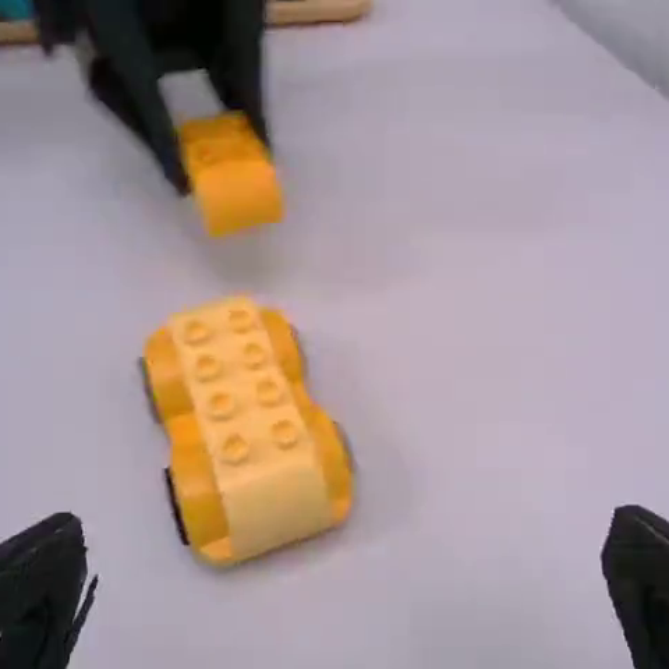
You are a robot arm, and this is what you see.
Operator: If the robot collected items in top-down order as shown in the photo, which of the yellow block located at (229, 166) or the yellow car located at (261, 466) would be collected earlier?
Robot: The yellow block
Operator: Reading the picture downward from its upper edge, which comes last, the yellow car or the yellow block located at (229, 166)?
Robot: The yellow car
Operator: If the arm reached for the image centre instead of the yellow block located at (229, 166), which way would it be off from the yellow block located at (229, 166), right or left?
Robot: Right
